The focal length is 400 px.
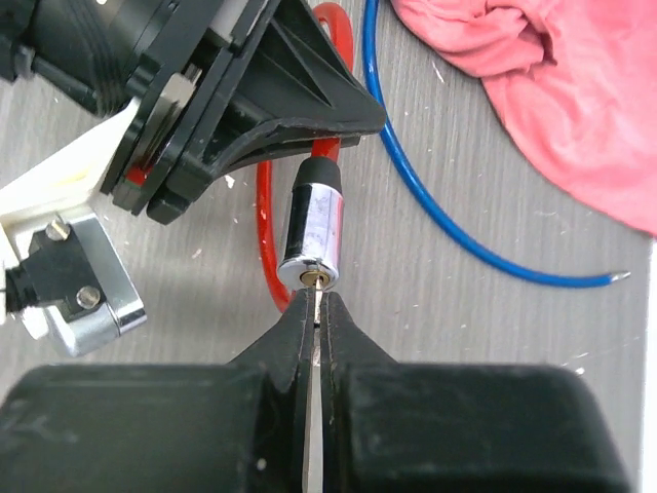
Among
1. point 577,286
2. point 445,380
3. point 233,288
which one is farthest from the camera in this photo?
point 577,286

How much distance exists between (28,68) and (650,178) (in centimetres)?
60.3

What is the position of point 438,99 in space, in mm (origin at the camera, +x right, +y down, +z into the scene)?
(117, -153, 404)

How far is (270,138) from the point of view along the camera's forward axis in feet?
0.522

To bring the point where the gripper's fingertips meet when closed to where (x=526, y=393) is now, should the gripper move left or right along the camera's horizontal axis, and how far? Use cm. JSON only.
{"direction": "right", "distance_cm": 1.9}

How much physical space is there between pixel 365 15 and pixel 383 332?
0.966 ft

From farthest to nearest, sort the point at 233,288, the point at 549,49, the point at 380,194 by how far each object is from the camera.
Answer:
the point at 549,49 > the point at 380,194 > the point at 233,288

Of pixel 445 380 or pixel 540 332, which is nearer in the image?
pixel 445 380

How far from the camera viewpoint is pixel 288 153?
19.5cm

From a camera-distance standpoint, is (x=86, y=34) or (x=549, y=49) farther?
(x=549, y=49)

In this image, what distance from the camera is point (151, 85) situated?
4.29 inches

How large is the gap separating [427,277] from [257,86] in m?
0.273

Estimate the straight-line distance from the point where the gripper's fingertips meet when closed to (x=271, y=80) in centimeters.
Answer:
9.2

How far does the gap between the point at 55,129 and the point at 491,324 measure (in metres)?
0.416

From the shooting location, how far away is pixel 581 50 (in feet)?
1.533

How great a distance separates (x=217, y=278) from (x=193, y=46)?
8.78 inches

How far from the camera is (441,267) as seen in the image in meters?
0.391

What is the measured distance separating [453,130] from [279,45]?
0.945ft

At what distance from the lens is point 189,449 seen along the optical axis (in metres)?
0.031

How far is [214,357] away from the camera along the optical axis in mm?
317

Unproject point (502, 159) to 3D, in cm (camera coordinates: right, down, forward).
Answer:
(19.0, -9.7, 42.5)

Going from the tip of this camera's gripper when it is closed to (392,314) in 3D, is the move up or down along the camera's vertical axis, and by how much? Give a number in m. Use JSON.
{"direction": "down", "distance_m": 0.041}

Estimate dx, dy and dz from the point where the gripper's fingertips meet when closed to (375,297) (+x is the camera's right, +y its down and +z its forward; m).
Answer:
(0.049, 0.024, 0.217)

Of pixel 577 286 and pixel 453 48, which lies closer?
pixel 453 48

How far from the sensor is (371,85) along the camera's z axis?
37.1cm

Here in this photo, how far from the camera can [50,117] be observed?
29.1 centimetres

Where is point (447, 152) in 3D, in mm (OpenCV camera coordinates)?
(124, -99, 403)
